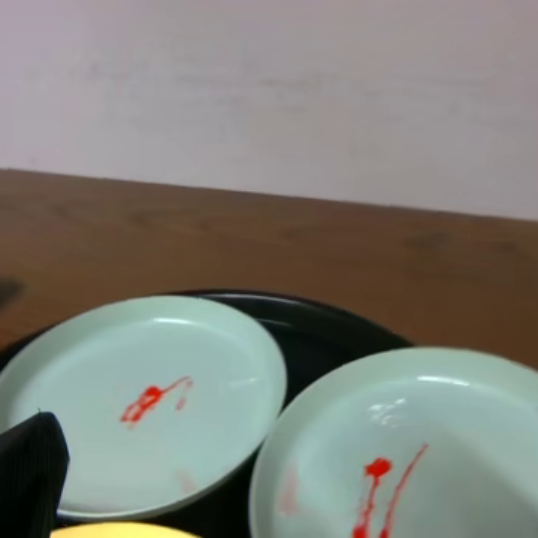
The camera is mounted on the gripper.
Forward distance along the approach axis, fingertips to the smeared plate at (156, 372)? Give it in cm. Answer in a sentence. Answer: Moving straight along its axis, the tool tip reaches the level of the smeared plate at (156, 372) after 20.5 cm.
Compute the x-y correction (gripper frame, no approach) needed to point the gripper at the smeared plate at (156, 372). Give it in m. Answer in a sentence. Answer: To center the smeared plate at (156, 372) on the tool axis, the gripper moves 0.095 m to the left and 0.136 m down.
